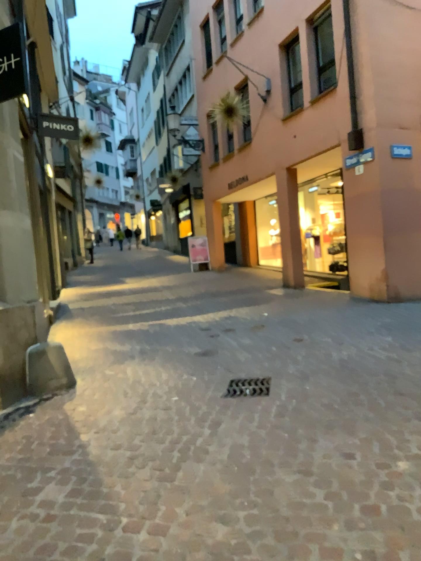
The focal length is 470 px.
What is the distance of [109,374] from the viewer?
14.6ft

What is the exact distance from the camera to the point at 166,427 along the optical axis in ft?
10.4

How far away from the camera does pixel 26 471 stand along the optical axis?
2717 millimetres

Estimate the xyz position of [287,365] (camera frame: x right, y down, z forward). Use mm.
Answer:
(732, 863, 4434)

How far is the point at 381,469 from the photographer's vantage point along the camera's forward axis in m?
2.41

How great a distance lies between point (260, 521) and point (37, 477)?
1317 mm

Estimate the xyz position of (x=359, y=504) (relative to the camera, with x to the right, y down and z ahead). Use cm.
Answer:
(68, 104, 213)

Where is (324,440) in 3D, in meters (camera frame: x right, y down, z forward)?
(0.68, 0.99, 2.79)

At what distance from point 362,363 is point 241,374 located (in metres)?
1.09

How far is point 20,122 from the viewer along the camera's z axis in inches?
170

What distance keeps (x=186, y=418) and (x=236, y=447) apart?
0.59m

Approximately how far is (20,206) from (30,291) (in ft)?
2.61

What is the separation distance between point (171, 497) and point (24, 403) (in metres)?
1.92

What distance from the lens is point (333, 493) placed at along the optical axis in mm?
2232

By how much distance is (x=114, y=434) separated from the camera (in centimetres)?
313

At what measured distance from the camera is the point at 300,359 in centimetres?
460

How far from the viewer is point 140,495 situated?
7.81 ft
